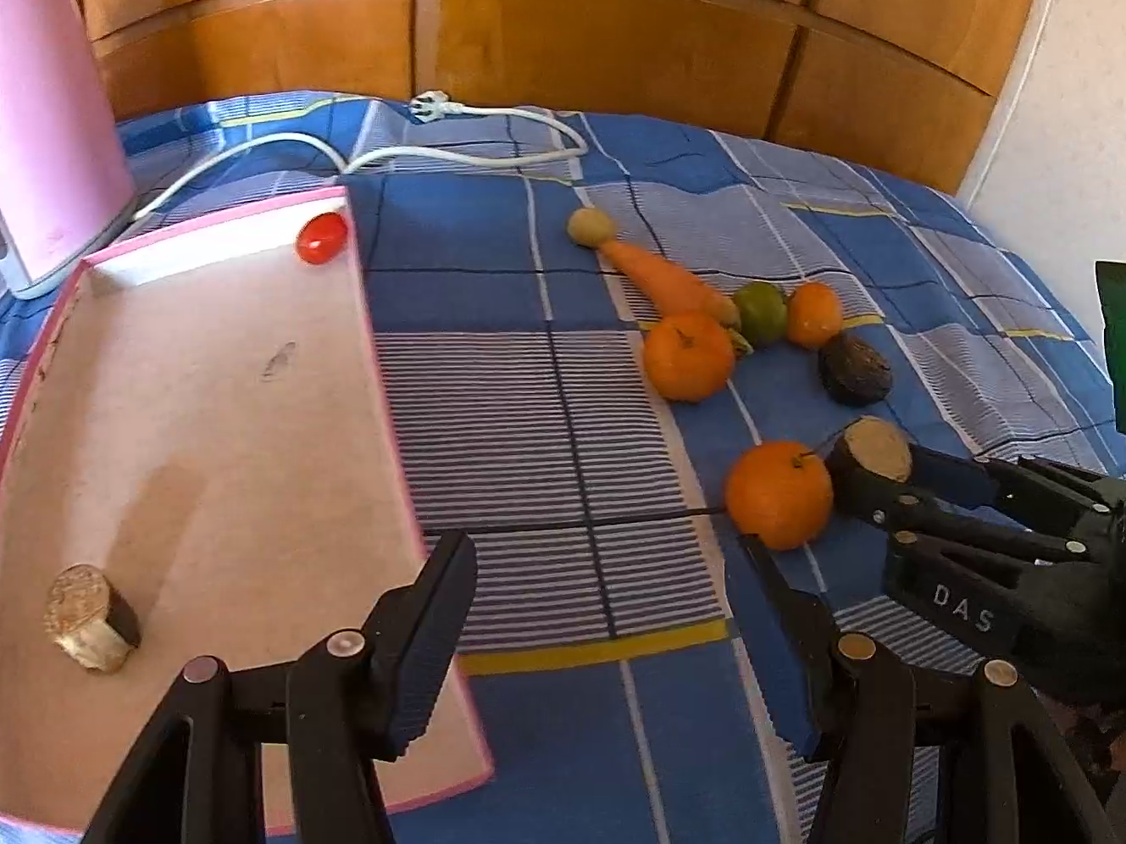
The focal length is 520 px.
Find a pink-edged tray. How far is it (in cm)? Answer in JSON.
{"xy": [201, 442], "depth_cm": 16.3}
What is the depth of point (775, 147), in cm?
48.8
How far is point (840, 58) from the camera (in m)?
0.449
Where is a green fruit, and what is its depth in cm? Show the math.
Position in the image: (761, 305)
Endpoints: (755, 282), (769, 343)
Size in pixels = √((769 - 755)² + (343 - 282)²) = 63 px
True size ≈ 3.1 cm
Depth = focal length · true size / size in pixels = 520 · 3.1 / 63 = 25.6 cm
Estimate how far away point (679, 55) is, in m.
0.433
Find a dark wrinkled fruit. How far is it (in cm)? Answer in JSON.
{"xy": [855, 374], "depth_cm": 23.0}
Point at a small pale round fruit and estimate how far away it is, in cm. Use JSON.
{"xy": [591, 228], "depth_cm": 28.7}
